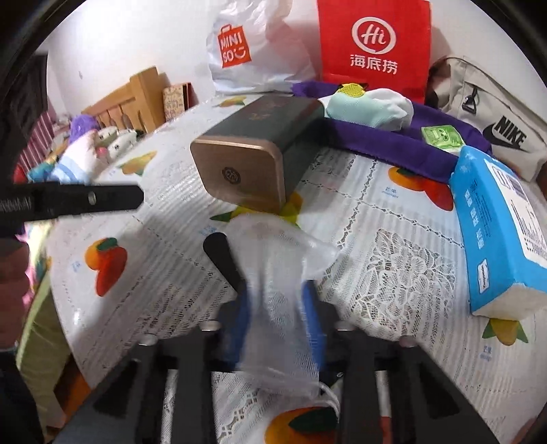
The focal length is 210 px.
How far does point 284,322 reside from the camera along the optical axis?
0.117m

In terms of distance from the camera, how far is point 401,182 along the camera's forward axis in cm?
18.5

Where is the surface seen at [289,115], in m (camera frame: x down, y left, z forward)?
(-0.097, -0.009, 0.156)

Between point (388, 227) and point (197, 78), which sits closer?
point (388, 227)

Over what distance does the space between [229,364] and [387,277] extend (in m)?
0.114

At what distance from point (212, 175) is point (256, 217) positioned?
5.5cm

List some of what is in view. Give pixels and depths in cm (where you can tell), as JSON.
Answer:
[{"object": "white mesh drawstring bag", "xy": [280, 273]}, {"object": "fruit-print tablecloth", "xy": [393, 273], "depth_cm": 13.0}, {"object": "green tissue pack", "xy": [441, 137], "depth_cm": 19.0}, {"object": "purple cloth", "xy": [393, 140], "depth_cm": 18.2}, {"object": "blue tissue pack", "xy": [496, 232]}]

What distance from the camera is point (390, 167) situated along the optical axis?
200 mm

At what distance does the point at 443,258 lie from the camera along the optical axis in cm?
13.1

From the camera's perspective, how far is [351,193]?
182mm

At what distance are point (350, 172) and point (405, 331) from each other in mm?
156

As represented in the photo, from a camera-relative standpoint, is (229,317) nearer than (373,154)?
Yes

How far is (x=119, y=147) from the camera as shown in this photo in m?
0.809

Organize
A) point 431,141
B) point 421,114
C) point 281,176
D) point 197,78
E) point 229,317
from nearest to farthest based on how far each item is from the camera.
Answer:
1. point 229,317
2. point 281,176
3. point 431,141
4. point 421,114
5. point 197,78

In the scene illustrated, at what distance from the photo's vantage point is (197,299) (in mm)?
131

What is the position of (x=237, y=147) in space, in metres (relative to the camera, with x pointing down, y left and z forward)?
(-0.059, 0.028, 0.134)

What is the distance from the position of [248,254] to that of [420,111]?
394mm

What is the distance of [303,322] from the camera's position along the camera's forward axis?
0.116m
